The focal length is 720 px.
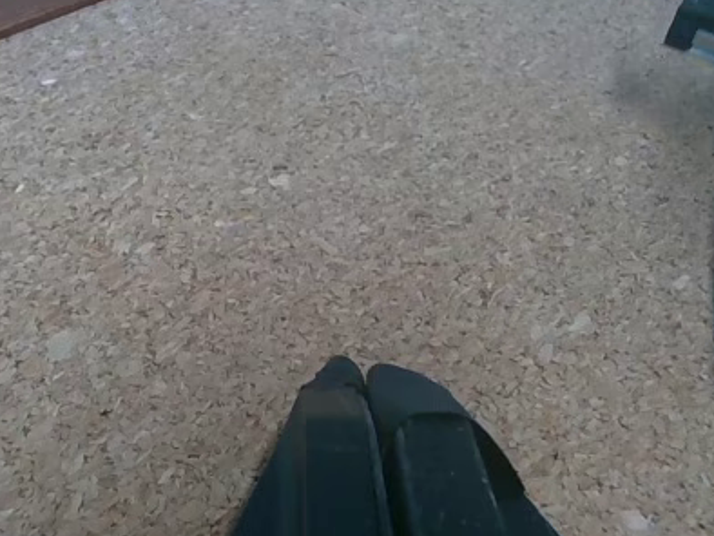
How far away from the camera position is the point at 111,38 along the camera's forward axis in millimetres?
170

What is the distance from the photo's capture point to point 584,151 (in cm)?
16.3

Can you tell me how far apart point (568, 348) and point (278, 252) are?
5.2 centimetres

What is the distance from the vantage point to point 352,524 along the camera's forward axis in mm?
62

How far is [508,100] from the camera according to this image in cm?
17.4

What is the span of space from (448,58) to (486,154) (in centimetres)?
3.9

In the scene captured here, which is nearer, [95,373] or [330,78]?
[95,373]

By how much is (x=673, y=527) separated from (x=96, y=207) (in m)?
0.108

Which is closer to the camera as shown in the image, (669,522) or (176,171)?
(669,522)

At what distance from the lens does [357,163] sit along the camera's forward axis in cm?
14.8

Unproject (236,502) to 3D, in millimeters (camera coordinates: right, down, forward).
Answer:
(-16, 32, 93)

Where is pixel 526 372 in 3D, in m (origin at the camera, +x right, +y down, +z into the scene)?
(0.027, 0.017, 0.117)

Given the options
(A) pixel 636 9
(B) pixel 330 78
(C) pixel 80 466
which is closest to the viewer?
(C) pixel 80 466

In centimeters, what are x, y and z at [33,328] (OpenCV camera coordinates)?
(-5.0, 0.9, 10.8)

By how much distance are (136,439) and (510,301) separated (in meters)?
0.067

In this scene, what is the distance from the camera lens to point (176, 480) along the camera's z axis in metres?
0.094

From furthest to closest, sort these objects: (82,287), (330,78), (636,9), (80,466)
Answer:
(636,9)
(330,78)
(82,287)
(80,466)

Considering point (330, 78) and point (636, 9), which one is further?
point (636, 9)

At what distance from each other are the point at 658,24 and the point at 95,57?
6.06 inches

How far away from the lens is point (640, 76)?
0.190 meters

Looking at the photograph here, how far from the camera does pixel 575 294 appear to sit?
0.429ft

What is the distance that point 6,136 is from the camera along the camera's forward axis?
0.140 metres
